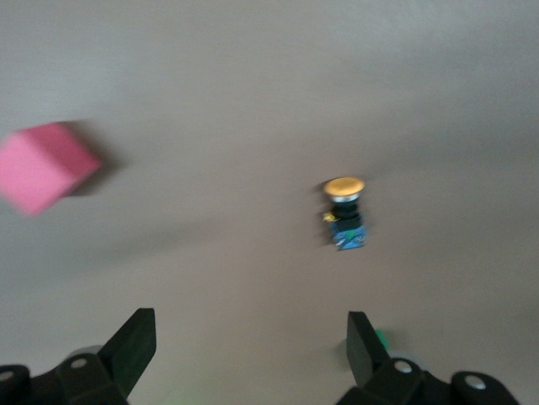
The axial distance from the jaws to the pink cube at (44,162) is 13.5cm.
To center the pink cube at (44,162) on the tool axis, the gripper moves 19.5cm left and 9.0cm up.
